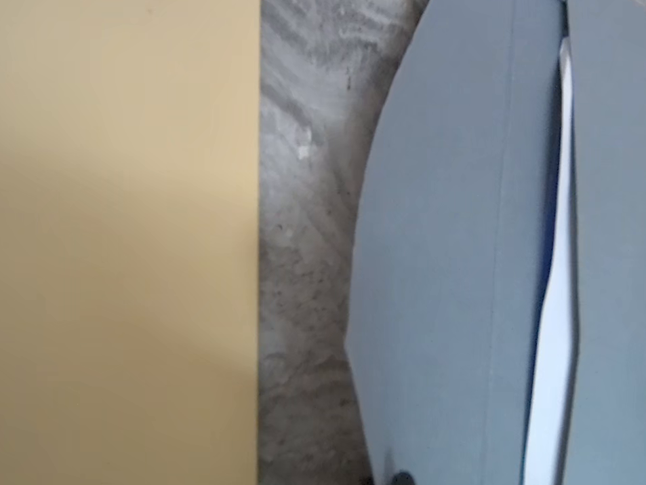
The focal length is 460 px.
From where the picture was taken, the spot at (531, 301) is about 115mm away.
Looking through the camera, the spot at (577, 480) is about 117mm away.
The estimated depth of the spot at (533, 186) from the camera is 117mm.
